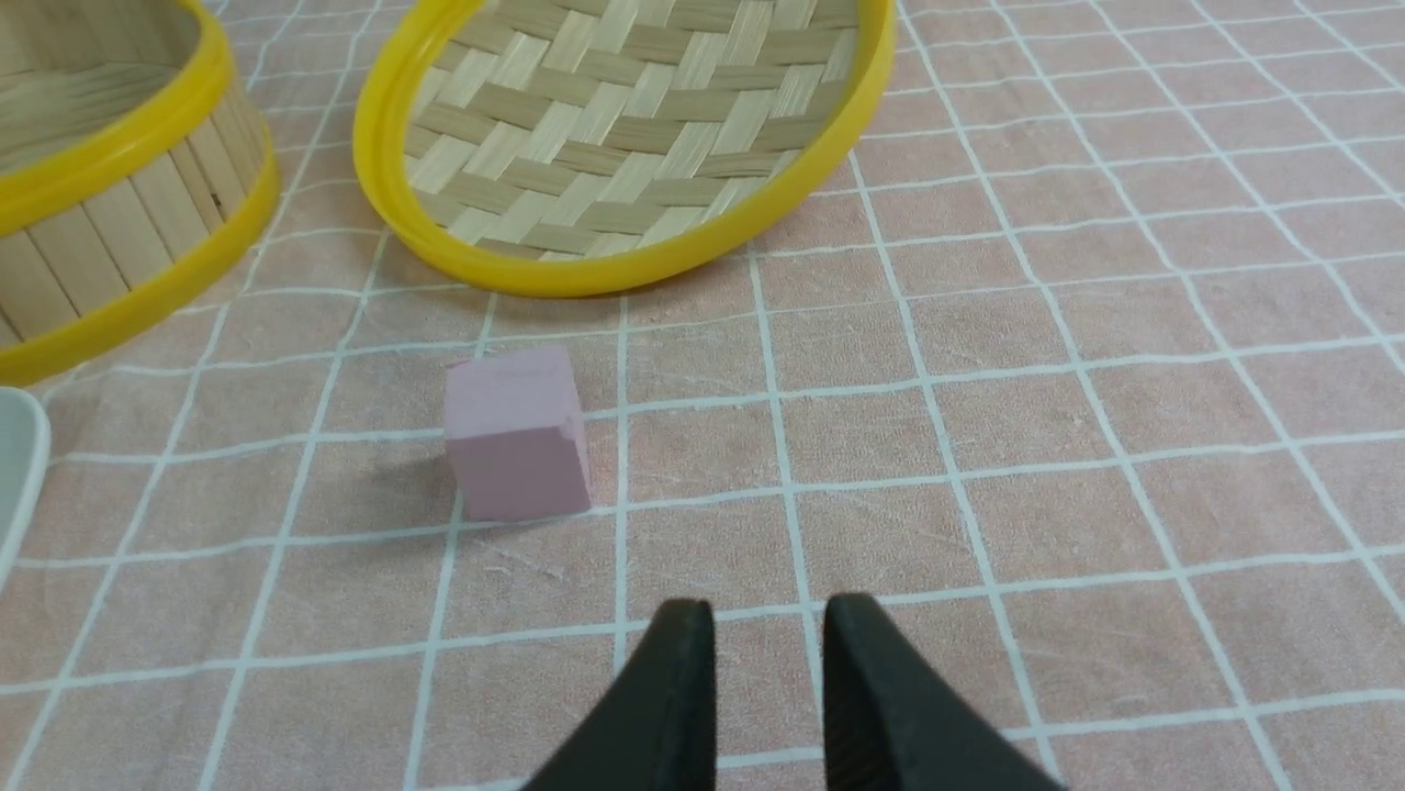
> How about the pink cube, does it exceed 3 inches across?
no
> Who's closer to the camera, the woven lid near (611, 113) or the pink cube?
the pink cube
